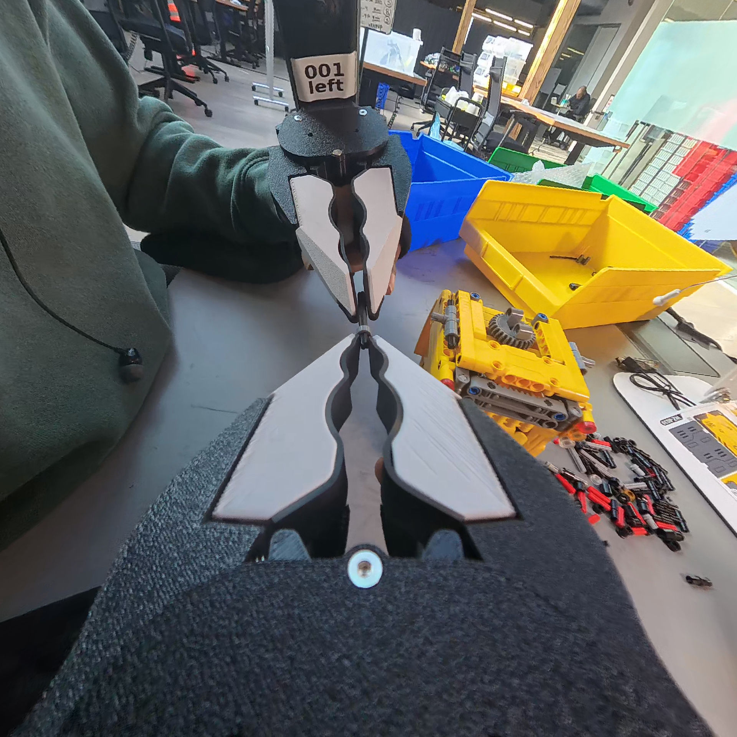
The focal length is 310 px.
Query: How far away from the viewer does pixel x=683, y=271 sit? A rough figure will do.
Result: 37 centimetres
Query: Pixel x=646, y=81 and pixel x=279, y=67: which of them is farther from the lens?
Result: Pixel x=279, y=67
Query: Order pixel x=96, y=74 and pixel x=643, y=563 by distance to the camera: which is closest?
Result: Pixel x=643, y=563
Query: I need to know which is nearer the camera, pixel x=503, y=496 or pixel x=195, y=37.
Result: Pixel x=503, y=496
